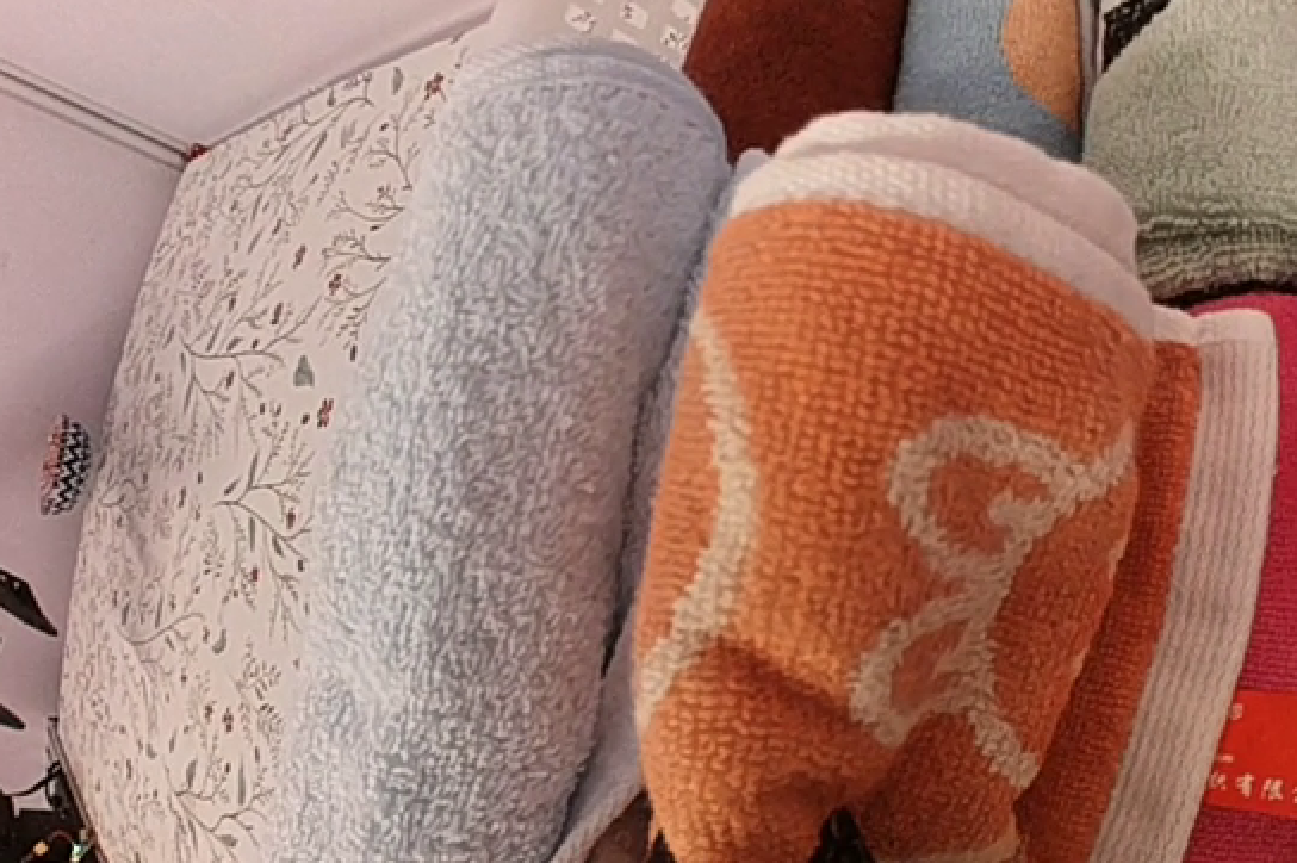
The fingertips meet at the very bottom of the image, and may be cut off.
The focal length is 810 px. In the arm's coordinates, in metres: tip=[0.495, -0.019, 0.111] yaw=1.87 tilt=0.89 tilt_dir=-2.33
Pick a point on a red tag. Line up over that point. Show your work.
Red tag: at (1295, 752)
Spot straight below the gripper: (988, 749)
Error right in the image ≈ 0.065 m
Error up in the image ≈ 0.006 m
Image right, in the arm's axes = (cos(yaw), sin(yaw)) = (cos(1.87), sin(1.87)) = (-0.295, 0.956)
Image up, in the arm's axes = (-sin(yaw), cos(yaw)) = (-0.956, -0.295)
Move = error right · image right + error up · image up = 0.065 · (-0.295, 0.956) + 0.006 · (-0.956, -0.295) = (-0.025, 0.060) m
Goal = tip + move = (0.495, -0.019) + (-0.025, 0.060) = (0.470, 0.041) m
Length of the move = √((-0.025)² + 0.060²) = 0.065 m
Lined up already (within 0.02 m)? 0.065 ≥ 0.02, so no
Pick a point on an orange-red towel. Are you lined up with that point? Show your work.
Orange-red towel: at (802, 22)
Spot straight below the gripper: (988, 749)
Error right in the image ≈ -0.006 m
Error up in the image ≈ 0.161 m
Image right, in the arm's axes = (cos(yaw), sin(yaw)) = (cos(1.87), sin(1.87)) = (-0.295, 0.956)
Image up, in the arm's axes = (-sin(yaw), cos(yaw)) = (-0.956, -0.295)
Move = error right · image right + error up · image up = -0.006 · (-0.295, 0.956) + 0.161 · (-0.956, -0.295) = (-0.152, -0.053) m
Goal = tip + move = (0.495, -0.019) + (-0.152, -0.053) = (0.343, -0.072) m
Length of the move = √((-0.152)² + (-0.053)²) = 0.161 m
Lined up (within 0.02 m)? 0.161 ≥ 0.02, so no
